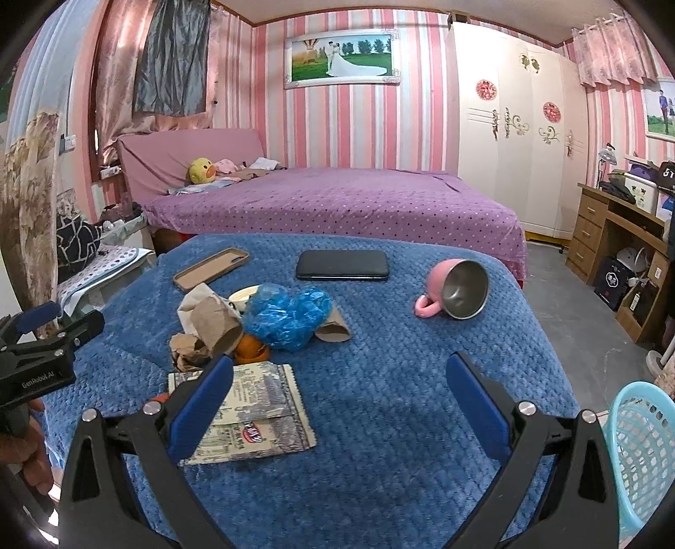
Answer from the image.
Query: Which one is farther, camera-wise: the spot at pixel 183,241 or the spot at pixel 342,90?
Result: the spot at pixel 342,90
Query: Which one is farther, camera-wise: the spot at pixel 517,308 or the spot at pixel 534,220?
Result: the spot at pixel 534,220
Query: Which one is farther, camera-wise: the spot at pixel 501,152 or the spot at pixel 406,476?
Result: the spot at pixel 501,152
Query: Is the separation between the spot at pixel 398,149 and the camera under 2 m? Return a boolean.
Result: false
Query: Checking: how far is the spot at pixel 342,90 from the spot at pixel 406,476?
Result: approx. 3.19 m
